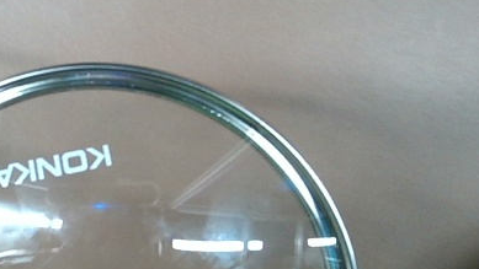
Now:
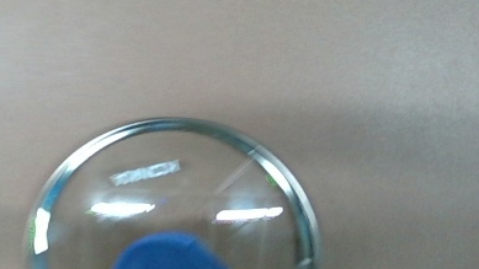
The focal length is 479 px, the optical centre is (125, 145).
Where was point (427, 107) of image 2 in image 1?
[327, 78]
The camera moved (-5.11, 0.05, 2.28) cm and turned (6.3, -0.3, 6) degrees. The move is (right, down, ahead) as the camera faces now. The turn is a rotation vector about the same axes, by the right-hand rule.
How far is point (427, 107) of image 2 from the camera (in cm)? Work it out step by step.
In image 1: (327, 78)
Lens distortion: small
Corrected for the turn = (327, 78) rotated by (-6.3, 0.3, -6) degrees = (322, 110)
Disparity in x = 322 − 427 = -105 px
Pixels from centre = 322 − 125 = 197 px
Depth = (focal length × move right − pixels from centre × move ahead) / disparity = (479 × (-5.11) − 197 × 2.28) / (-105) = (-2447.69 − 449.16) / (-105) = -2896.85 / (-105) = 27.6 cm
